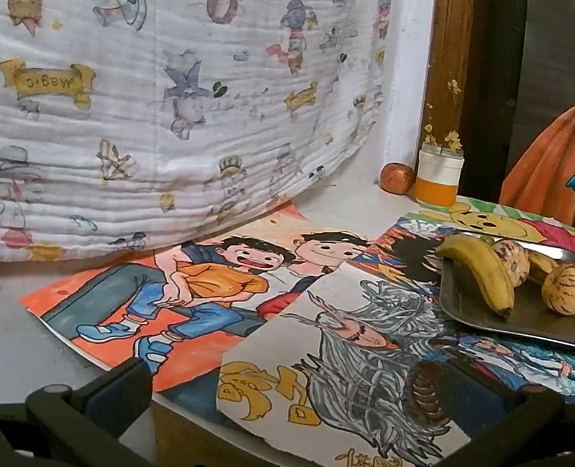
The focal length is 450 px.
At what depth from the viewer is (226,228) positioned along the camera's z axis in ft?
1.565

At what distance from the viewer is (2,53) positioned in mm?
216

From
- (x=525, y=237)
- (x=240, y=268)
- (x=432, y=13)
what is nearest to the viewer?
(x=240, y=268)

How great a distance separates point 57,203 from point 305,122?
0.325 m

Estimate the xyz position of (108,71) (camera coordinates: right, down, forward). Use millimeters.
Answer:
(-127, -116, 287)

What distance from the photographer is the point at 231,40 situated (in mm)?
378

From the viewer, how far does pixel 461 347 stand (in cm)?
31.1

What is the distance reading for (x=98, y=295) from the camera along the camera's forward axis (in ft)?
1.040

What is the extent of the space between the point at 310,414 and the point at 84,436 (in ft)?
0.564

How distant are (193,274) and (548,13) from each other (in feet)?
3.323

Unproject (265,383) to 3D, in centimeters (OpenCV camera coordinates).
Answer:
(-1.3, 8.6, 24.6)

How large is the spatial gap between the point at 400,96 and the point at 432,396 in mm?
751

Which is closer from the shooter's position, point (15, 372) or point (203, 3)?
point (15, 372)

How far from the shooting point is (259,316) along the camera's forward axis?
0.335 meters

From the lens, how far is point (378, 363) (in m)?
0.284

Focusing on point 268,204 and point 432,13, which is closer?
point 268,204

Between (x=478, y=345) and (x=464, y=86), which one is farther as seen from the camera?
(x=464, y=86)

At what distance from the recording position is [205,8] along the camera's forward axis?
1.121 ft

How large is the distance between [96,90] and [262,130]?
0.205 meters

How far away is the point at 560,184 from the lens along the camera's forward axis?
3.049 ft

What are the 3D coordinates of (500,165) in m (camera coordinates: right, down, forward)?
(0.519, -0.170, 1.000)

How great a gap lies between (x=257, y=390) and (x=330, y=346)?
0.241ft

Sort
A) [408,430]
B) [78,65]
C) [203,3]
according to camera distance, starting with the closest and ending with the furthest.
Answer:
[408,430] → [78,65] → [203,3]
